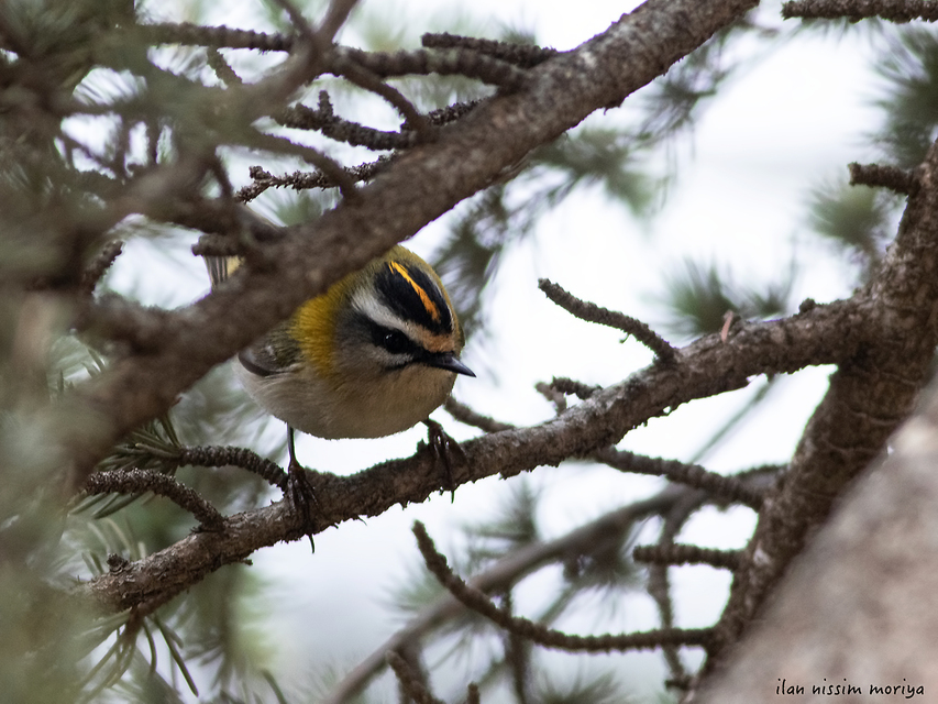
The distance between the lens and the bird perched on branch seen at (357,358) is 0.295 m.
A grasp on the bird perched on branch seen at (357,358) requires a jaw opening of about 0.040 m.
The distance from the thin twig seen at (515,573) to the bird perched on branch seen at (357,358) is 0.058 m.
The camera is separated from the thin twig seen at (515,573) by 0.317 m.
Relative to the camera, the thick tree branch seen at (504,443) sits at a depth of 0.265 m.
